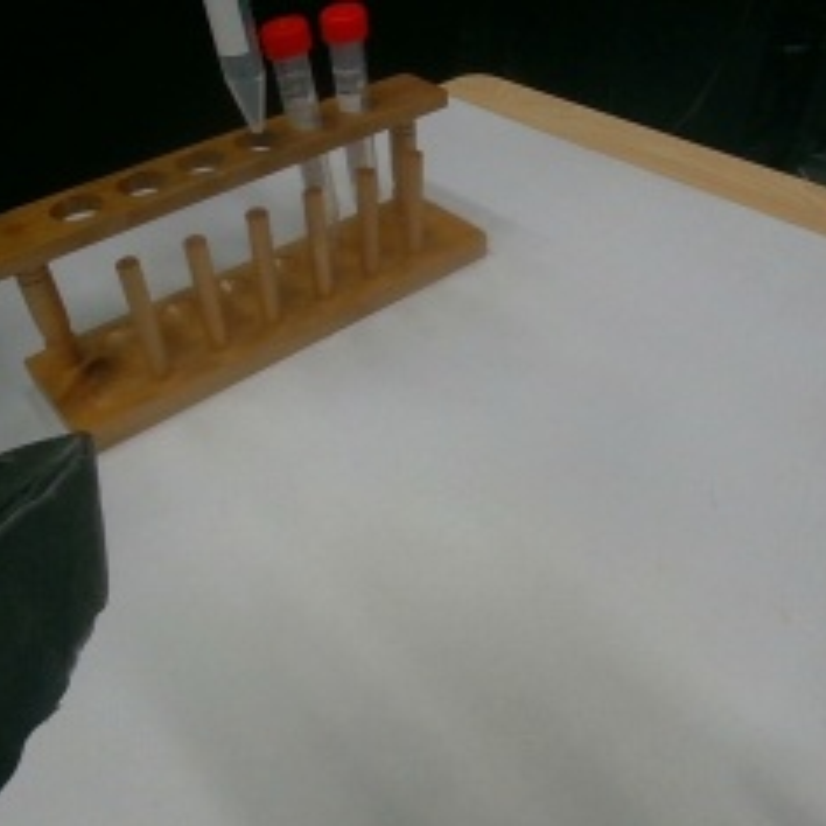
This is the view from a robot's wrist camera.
Horizontal move in the image needed to bring the wooden rack located at (124, 372) to the red cap located at (285, 43): right.
The vertical direction in the picture that takes the wooden rack located at (124, 372) to the red cap located at (285, 43) is up.
